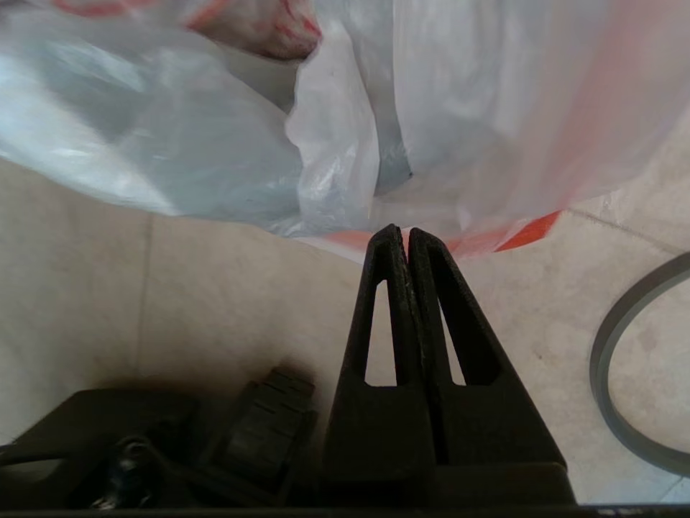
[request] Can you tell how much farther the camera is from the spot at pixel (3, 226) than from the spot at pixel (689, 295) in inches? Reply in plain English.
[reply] Taking the spot at pixel (689, 295) as the reference, the spot at pixel (3, 226) is farther away by 6.0 inches.
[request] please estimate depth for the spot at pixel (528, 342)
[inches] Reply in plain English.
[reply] The z-distance from the camera to the spot at pixel (528, 342) is 17.0 inches.
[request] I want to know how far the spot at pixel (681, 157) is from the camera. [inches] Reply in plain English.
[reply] The scene depth at the spot at pixel (681, 157) is 13.1 inches.
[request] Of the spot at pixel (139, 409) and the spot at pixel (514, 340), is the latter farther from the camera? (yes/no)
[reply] No.
